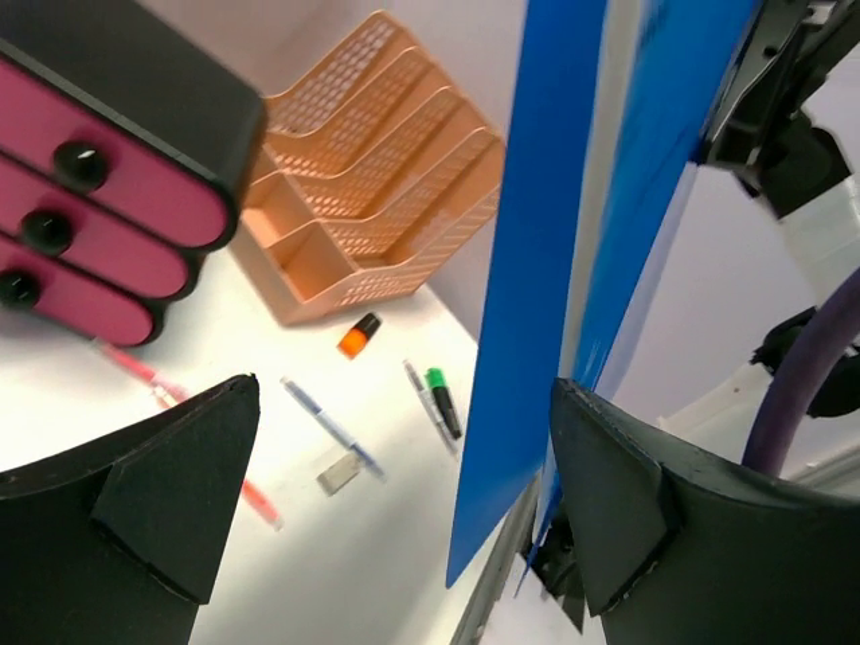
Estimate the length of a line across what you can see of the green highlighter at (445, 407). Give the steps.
True size ≈ 10.7 cm
Edges: (431, 368), (456, 438)
Apparent size = √((456 − 431)² + (438 − 368)²) = 74 px
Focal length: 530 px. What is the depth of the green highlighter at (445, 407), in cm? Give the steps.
Distance from the camera = focal length × true size ÷ apparent size = 530 × 10.7 ÷ 74 = 76.6 cm
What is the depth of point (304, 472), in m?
0.49
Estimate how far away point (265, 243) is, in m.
0.63
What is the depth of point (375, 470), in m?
0.56
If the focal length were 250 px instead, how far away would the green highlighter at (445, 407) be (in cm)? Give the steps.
Distance from the camera = focal length × true size ÷ apparent size = 250 × 10.7 ÷ 74 = 36.1 cm
